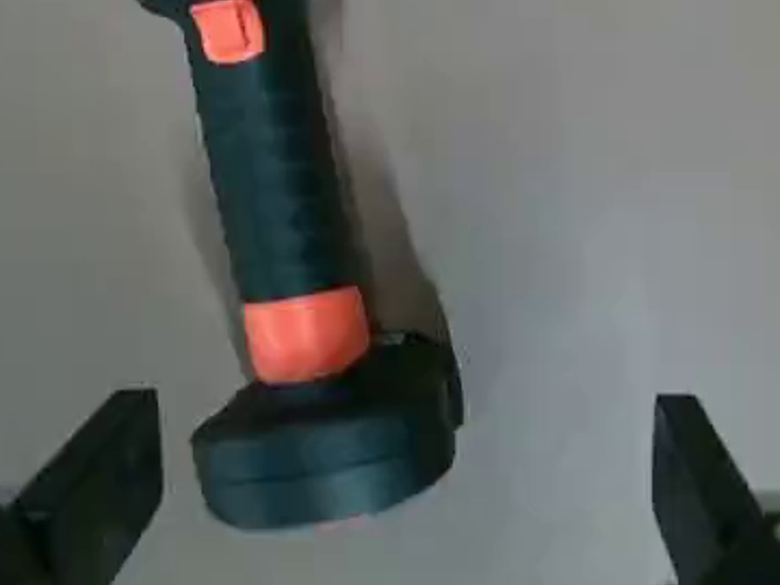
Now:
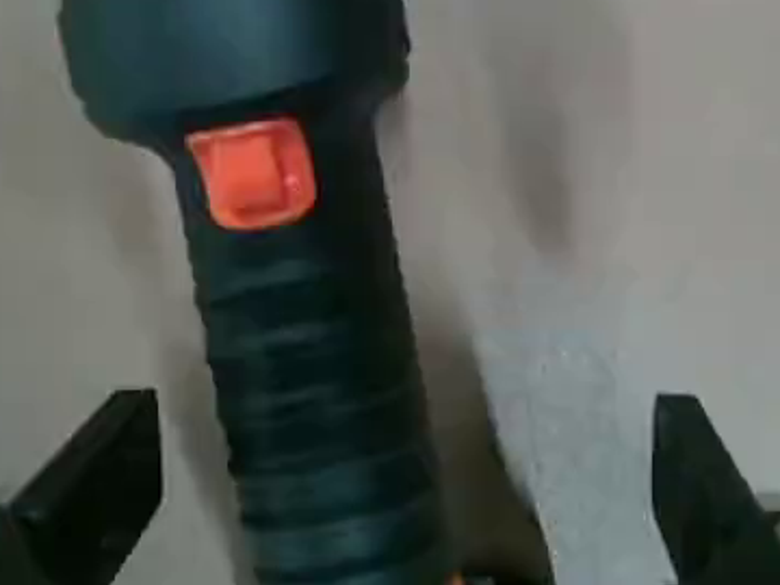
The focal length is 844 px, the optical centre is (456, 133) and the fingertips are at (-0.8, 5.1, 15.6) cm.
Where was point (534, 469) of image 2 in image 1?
[434, 262]
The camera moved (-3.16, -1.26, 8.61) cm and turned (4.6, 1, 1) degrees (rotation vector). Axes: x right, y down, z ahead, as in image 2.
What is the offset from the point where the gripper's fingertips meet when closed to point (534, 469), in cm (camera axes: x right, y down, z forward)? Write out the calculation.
Match in image 1: (434, 262)
Lens distortion: small
With the camera's turn undone = (434, 262) rotated by (-4.6, -1, -1) degrees = (422, 333)
Disparity in y = 333 - 469 = -136 px
Pixels from centre = 333 - 133 = 200 px
Depth = (focal length * move down - pixels from centre * move ahead) / disparity = (844 * (-1.26) - 200 * 8.61) / (-136) = (-1063.44 - 1722) / (-136) = -2785.44 / (-136) = 20.5 cm
Right of the camera = (x - centre x) * depth / focal length = (534 - 456) * 20.5 / 844 = 1.9 cm
Down from the camera = (y - centre y) * depth / focal length = (469 - 133) * 20.5 / 844 = 8.2 cm
Offset = (right, down, depth) - fingertips = (1.9, 8.2, 20.5) - (-0.8, 5.1, 15.6) = (2.7, 3.1, 4.9) cm
Would the fingertips close on that exact spot? no
